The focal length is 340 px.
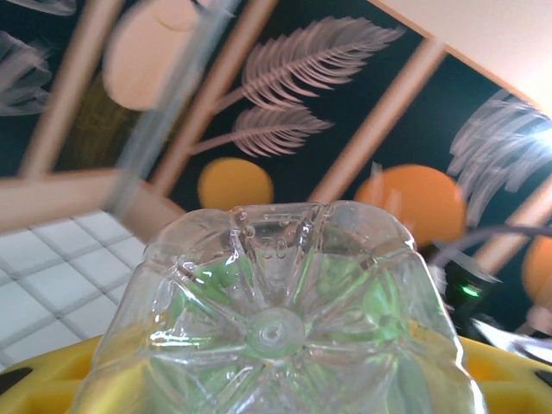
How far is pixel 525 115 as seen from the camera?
624 mm

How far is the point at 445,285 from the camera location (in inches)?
10.94

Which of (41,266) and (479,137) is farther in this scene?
(479,137)

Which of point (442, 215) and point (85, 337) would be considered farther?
point (442, 215)

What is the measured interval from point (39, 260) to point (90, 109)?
293mm

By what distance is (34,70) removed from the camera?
493 millimetres

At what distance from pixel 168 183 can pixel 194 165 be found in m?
0.087

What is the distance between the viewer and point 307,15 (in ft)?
2.274

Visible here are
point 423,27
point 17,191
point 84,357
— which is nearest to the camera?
point 84,357

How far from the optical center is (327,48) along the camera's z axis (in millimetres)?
696

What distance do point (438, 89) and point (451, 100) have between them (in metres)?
0.033

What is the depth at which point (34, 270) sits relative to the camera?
0.591m

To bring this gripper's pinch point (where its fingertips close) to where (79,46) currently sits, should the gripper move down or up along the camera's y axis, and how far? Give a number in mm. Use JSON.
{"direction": "up", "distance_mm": 289}

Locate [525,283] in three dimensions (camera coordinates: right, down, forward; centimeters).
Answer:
(51.2, 15.1, 68.7)

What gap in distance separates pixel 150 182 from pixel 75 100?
30.6cm

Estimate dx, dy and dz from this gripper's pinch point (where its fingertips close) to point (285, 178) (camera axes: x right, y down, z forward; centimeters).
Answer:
(2.3, -10.4, 68.4)

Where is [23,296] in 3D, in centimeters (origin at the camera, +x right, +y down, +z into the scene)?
(-40.2, 14.0, 54.1)

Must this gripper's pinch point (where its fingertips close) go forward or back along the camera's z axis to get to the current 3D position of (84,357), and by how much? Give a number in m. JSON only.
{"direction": "back", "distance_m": 0.023}

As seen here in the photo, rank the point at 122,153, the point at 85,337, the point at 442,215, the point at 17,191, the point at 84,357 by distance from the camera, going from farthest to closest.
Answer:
the point at 122,153
the point at 442,215
the point at 17,191
the point at 85,337
the point at 84,357

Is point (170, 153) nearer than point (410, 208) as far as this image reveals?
No

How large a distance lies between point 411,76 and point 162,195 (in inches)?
24.82

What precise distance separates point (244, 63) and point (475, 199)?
1.842 feet

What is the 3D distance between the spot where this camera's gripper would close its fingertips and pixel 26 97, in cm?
59.3

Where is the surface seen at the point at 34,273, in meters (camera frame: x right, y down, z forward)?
(-0.417, 0.113, 0.586)

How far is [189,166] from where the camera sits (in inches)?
32.82

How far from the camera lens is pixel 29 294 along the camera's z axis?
1.803 ft

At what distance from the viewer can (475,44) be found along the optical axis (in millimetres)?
624
